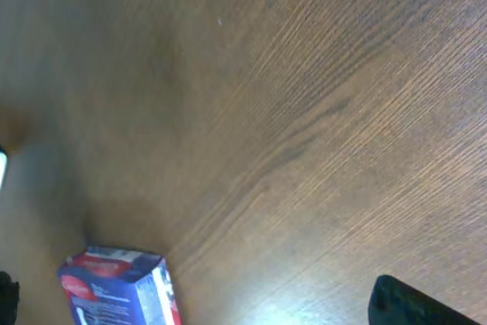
my fingertips and the purple-and-red box at pixel (x=115, y=279): how far apart in cm? Number only.
Answer: 30.6
